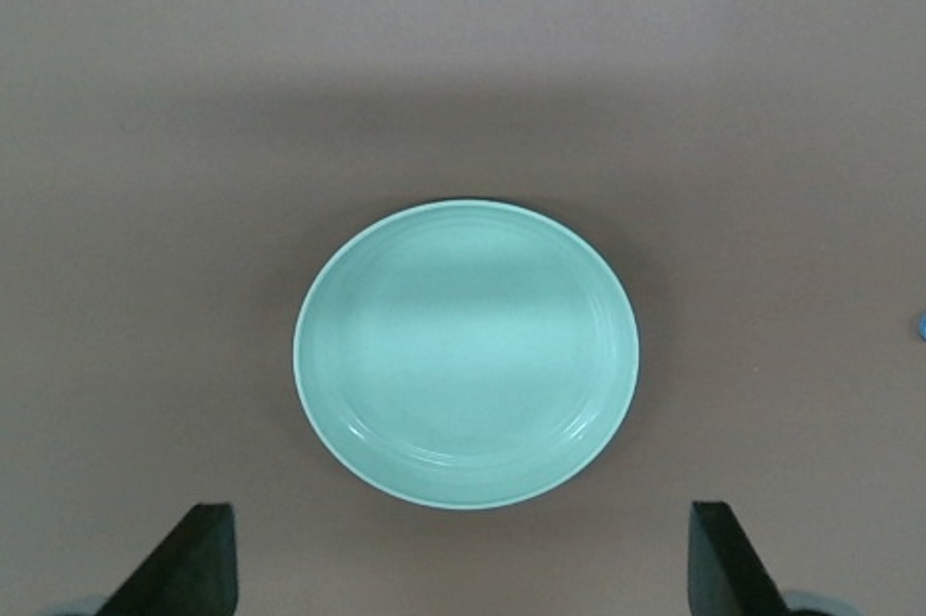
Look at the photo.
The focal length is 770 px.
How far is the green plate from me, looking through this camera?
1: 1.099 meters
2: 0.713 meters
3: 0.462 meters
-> 3
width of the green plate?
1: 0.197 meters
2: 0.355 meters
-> 1
